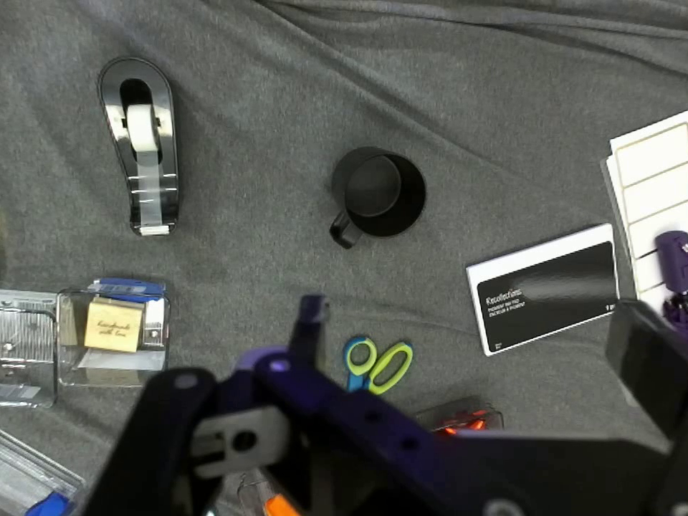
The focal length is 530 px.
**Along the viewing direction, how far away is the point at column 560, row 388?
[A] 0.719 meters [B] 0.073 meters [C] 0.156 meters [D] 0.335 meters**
[A]

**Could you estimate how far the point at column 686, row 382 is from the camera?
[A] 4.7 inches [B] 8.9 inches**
[A]

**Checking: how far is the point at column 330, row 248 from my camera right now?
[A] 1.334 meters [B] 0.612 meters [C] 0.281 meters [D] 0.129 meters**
[B]

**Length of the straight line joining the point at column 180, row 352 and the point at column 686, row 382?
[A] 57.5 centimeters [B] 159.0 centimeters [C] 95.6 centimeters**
[A]

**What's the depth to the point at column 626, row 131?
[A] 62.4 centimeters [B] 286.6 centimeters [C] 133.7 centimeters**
[A]

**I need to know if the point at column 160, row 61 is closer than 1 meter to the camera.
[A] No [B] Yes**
[B]

